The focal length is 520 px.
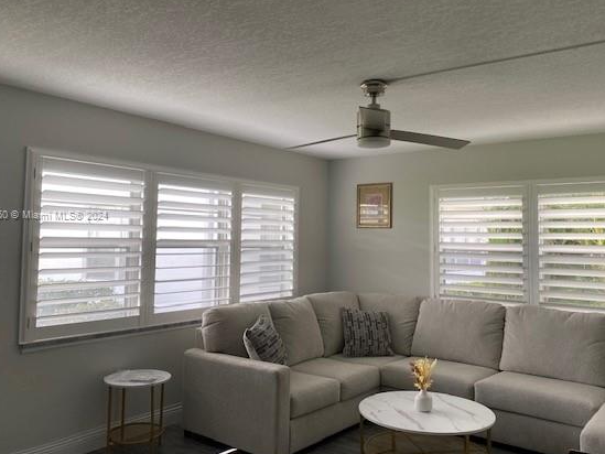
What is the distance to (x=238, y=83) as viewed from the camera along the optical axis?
312 cm

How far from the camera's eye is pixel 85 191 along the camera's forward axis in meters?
3.61

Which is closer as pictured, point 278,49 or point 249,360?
point 278,49

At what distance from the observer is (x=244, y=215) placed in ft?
16.0

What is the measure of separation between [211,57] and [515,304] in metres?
3.57

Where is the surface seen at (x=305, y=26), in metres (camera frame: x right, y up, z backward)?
(0.01, 0.88, -2.28)

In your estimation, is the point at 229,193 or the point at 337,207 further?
the point at 337,207

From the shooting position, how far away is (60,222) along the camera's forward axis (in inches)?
137

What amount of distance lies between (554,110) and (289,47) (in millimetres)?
2162

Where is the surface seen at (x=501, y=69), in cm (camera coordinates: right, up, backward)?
(108, 85, -280)

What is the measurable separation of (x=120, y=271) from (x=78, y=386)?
0.82 m

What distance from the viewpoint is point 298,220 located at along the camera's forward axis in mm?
5571

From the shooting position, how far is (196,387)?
3.87 m

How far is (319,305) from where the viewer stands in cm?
485

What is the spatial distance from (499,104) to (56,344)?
336 cm

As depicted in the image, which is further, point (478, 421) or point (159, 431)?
point (159, 431)

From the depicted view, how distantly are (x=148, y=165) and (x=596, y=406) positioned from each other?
11.7 ft

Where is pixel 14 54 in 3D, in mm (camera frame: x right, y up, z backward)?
(-1482, 890, -2687)

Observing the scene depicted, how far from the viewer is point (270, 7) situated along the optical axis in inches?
82.2

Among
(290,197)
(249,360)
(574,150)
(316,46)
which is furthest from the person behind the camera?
(290,197)

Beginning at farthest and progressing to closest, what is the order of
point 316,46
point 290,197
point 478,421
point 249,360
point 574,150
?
point 290,197, point 574,150, point 249,360, point 478,421, point 316,46

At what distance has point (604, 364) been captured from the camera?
384cm

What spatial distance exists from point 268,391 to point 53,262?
1645 millimetres
